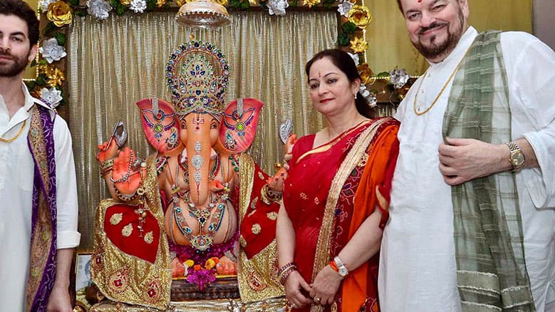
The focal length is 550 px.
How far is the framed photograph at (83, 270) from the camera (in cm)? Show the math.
Opposite edges: (83, 253), (82, 289)
Physical span ≈ 27.2 cm
Span in pixels = √((83 - 82)² + (289 - 253)²) = 36 px
Distance = focal length × physical span / span in pixels = 550 × 27.2 / 36 = 415.6 cm
